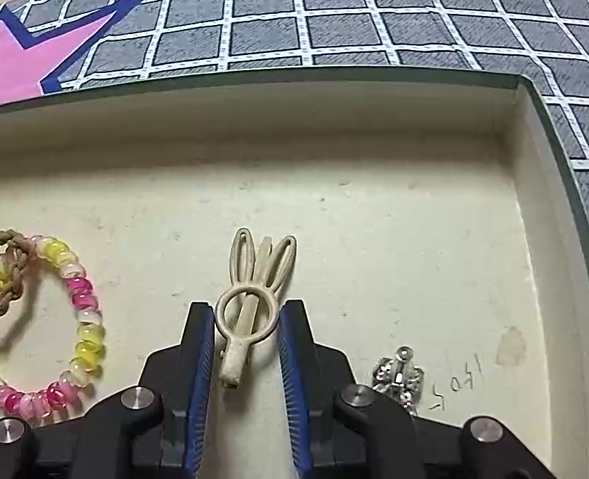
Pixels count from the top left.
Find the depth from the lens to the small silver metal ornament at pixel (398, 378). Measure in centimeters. 12.1
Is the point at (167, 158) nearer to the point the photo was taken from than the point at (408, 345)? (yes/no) No
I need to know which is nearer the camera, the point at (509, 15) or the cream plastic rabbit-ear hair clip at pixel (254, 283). cream plastic rabbit-ear hair clip at pixel (254, 283)
